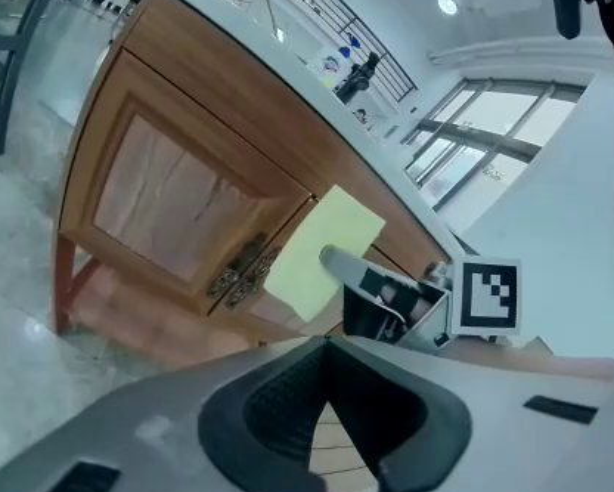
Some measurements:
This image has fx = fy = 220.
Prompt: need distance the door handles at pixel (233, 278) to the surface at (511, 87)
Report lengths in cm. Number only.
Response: 574.6

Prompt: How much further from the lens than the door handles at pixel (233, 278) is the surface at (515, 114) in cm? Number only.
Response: 222.6

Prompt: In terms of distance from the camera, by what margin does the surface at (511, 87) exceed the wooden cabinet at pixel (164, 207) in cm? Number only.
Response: 250.3

